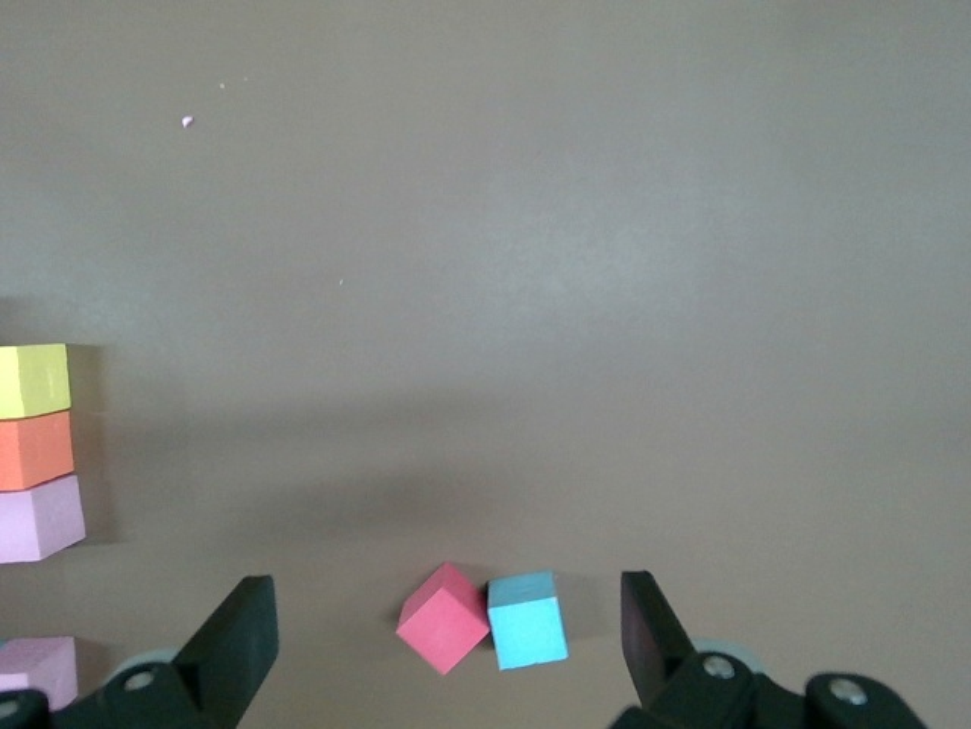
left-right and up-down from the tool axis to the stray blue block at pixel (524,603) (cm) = right by 4.5, then down by 19.2
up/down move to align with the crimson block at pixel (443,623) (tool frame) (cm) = down by 20.6
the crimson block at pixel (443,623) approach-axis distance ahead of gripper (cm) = 33.2
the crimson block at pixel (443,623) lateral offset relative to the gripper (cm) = left by 2.6
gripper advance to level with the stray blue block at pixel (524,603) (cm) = 33.8
